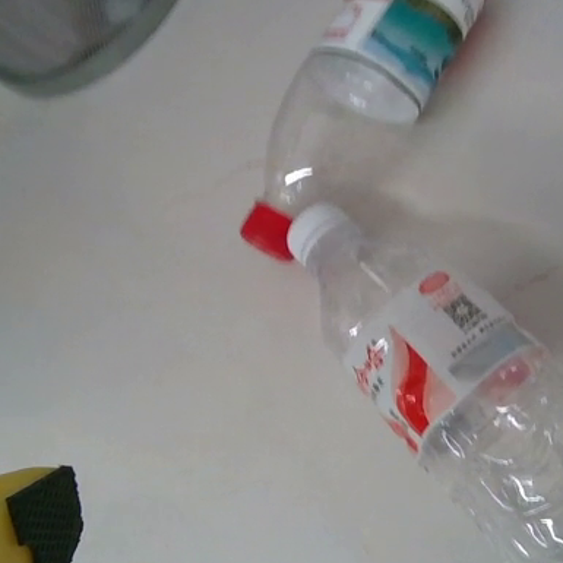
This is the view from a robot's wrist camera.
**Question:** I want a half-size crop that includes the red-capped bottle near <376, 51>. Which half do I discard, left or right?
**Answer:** left

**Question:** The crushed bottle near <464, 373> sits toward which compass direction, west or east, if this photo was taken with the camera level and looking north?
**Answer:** east

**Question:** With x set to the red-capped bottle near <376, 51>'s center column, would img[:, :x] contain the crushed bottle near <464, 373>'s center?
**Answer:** no

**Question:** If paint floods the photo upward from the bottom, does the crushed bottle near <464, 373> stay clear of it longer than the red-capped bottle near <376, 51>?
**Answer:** no

